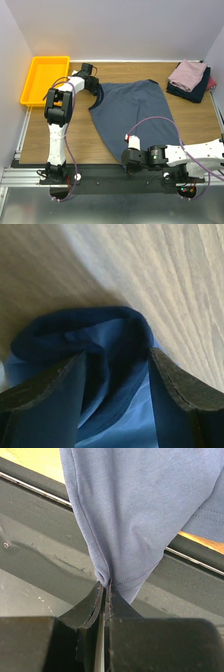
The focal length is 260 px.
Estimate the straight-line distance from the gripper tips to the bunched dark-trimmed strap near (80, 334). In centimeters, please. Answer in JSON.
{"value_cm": 2.6}
